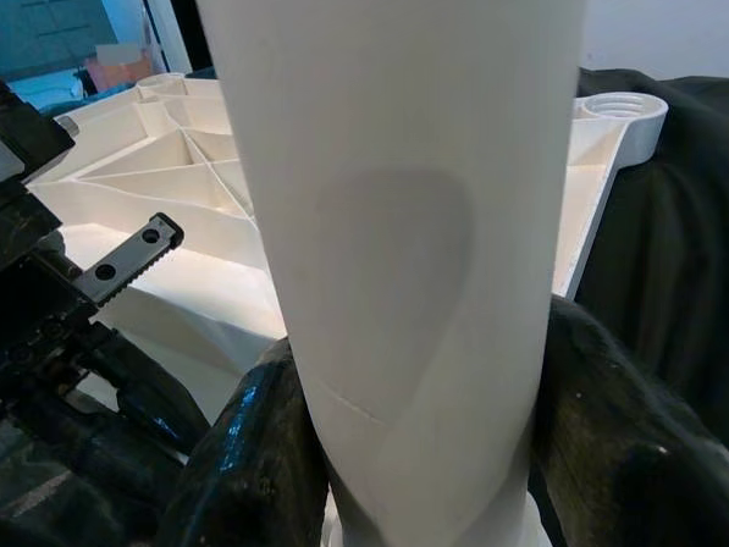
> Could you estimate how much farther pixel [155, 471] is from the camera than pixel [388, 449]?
That's about 9 centimeters.
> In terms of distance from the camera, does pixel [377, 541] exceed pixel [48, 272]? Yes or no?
no
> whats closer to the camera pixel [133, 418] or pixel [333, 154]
Pixel [333, 154] is nearer.
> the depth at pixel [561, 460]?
About 6 centimeters from the camera.
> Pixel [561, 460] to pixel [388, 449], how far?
2 centimeters or so.
